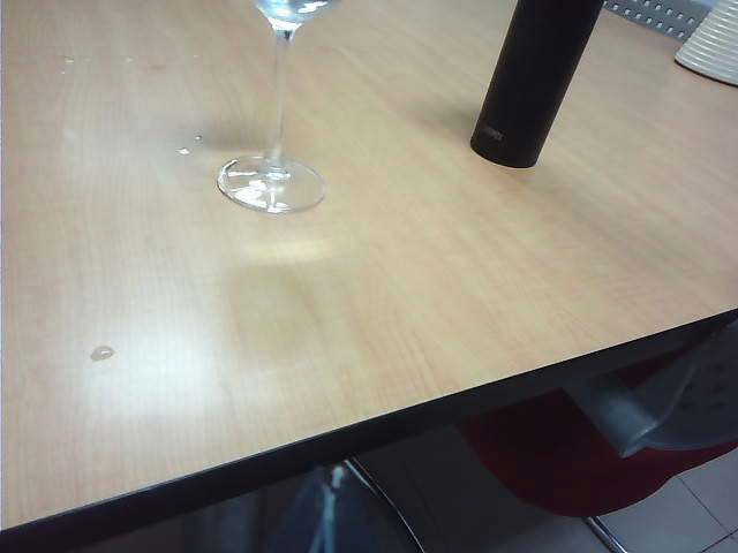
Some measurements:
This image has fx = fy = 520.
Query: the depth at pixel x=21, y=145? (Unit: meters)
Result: Maybe 0.339 meters.
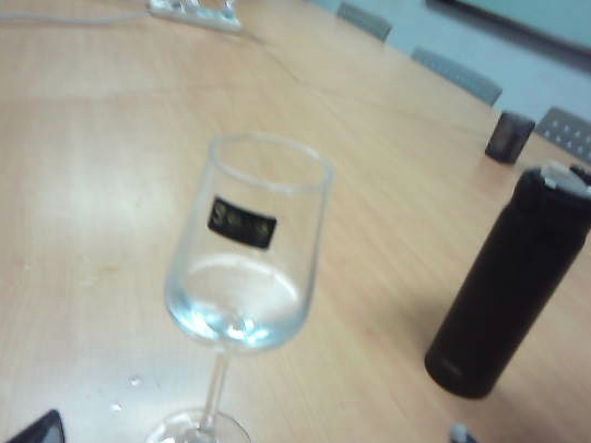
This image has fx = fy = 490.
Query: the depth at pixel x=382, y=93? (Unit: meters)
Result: Maybe 1.399 meters.
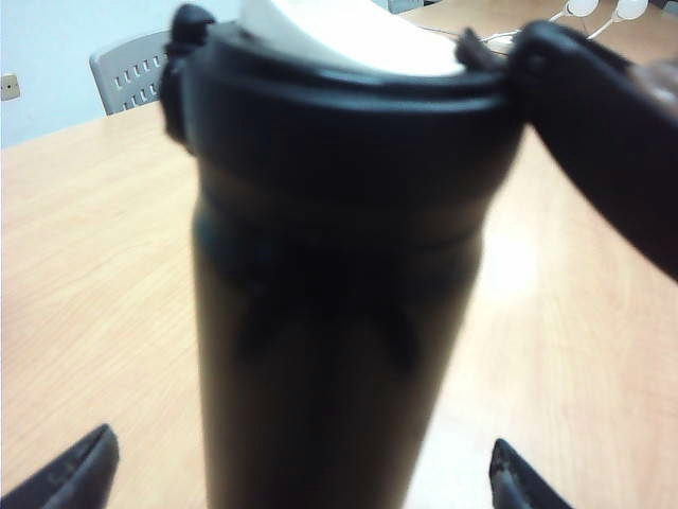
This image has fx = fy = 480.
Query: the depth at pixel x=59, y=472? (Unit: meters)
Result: Maybe 0.078 meters.
